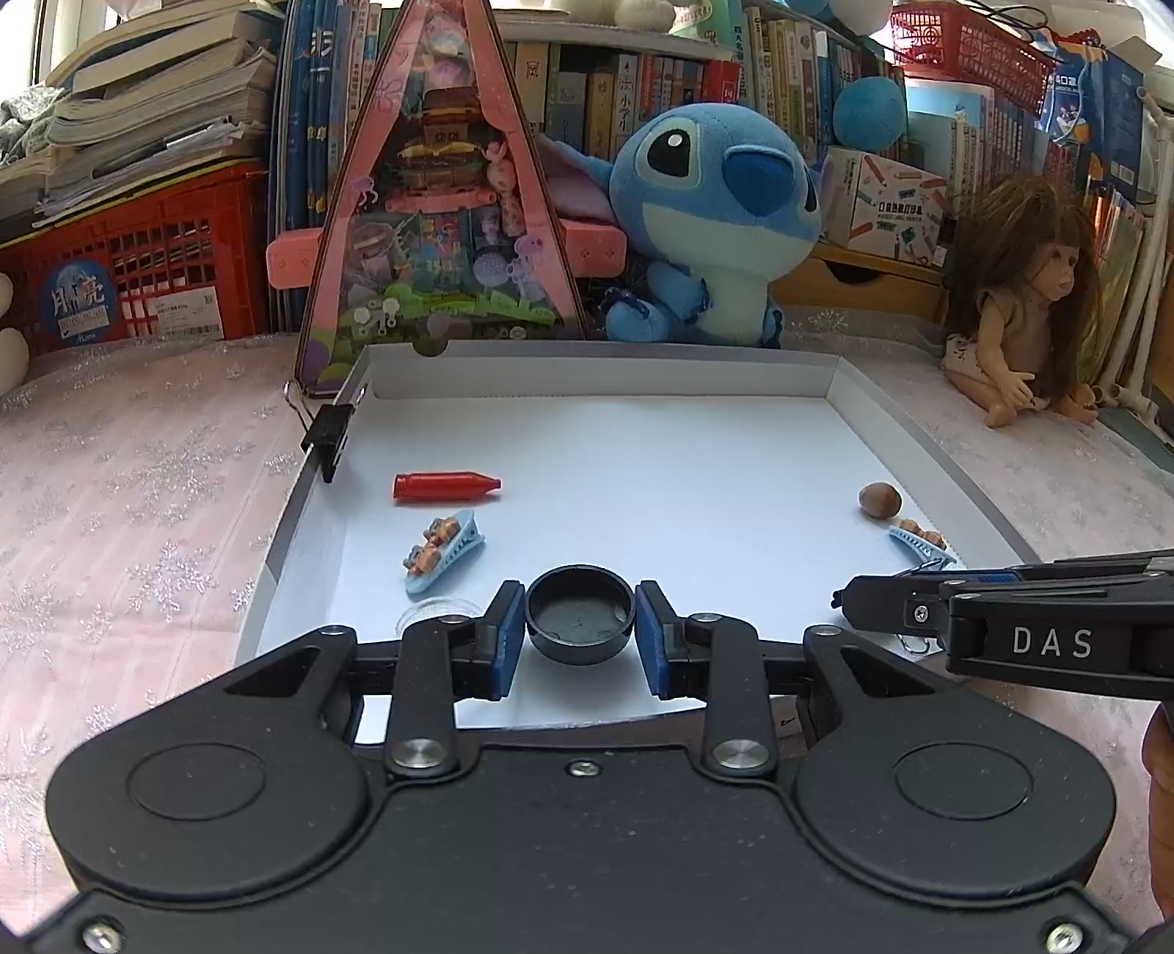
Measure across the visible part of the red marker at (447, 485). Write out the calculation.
Real span ≈ 4.5 cm
Endpoints: (393, 487), (500, 485)
Apparent span = √((500 − 393)² + (487 − 485)²) = 107 px
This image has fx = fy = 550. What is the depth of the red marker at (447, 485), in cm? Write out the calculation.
Depth = focal length × real span / apparent span = 550 × 4.5 / 107 = 23.1 cm
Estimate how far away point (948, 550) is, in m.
0.227
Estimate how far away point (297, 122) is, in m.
0.292
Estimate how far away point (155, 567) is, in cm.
17.0
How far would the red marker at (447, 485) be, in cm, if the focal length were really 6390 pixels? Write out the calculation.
Depth = focal length × real span / apparent span = 6390 × 4.5 / 107 = 268.7 cm
